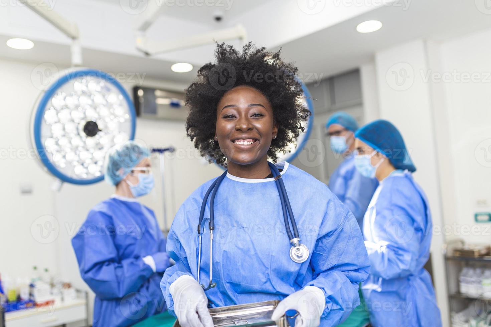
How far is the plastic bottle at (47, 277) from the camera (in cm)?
333.4
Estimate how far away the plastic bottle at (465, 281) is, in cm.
315.4
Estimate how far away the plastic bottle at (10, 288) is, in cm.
294.9
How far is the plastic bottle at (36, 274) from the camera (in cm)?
332.6
